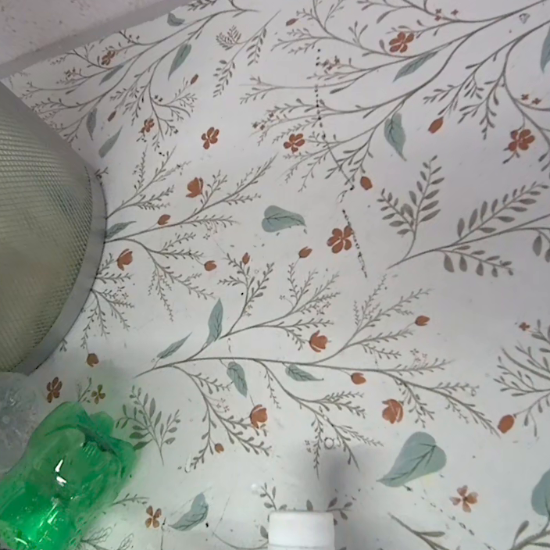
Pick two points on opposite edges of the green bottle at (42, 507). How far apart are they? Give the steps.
True size ≈ 6.0 cm
Opposite edges: (3, 477), (82, 539)
Apparent size = √((82 - 3)² + (539 - 477)²) = 100 px
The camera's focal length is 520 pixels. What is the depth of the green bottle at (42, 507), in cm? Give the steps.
Depth = focal length · true size / apparent size = 520 · 6.0 / 100 = 31.2 cm
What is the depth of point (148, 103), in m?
0.46
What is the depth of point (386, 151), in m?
0.33
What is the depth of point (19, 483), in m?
0.31
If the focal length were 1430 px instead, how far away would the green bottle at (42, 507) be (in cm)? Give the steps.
Depth = focal length · true size / apparent size = 1430 · 6.0 / 100 = 85.8 cm
